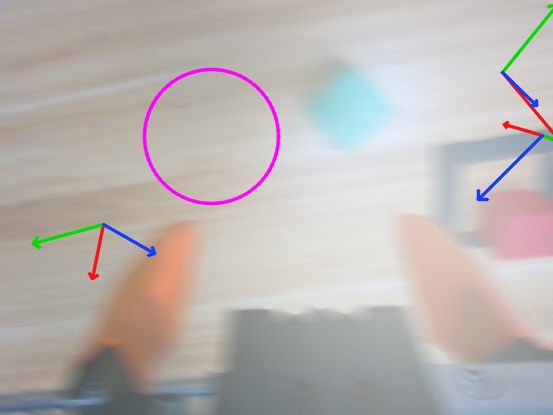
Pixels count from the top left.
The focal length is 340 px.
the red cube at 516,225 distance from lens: 0.25 m
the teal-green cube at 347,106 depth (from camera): 0.21 m
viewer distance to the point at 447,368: 0.07 m
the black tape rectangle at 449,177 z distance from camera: 0.28 m
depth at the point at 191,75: 0.25 m
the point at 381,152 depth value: 0.27 m
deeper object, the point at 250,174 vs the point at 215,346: the point at 215,346
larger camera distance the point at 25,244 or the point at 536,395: the point at 25,244
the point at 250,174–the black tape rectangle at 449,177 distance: 0.16 m
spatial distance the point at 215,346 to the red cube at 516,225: 0.31 m
